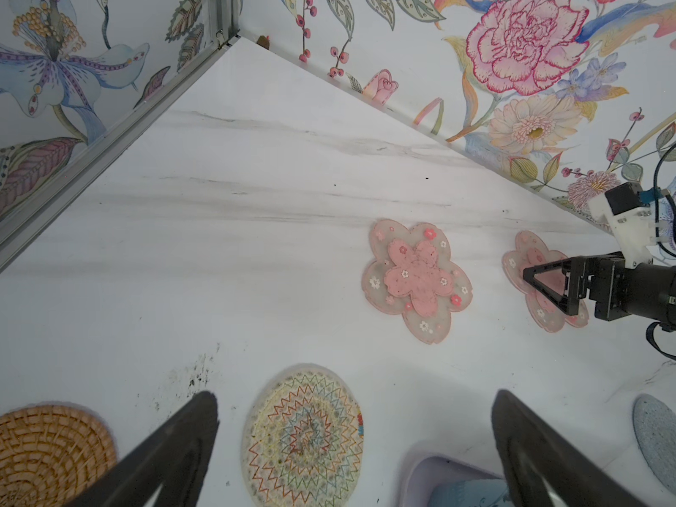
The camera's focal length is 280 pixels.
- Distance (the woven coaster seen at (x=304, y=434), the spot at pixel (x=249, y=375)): 0.068 m
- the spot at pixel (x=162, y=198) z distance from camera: 0.309 m
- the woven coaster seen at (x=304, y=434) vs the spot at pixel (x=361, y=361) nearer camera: the woven coaster seen at (x=304, y=434)
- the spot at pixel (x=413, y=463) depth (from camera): 0.267 m
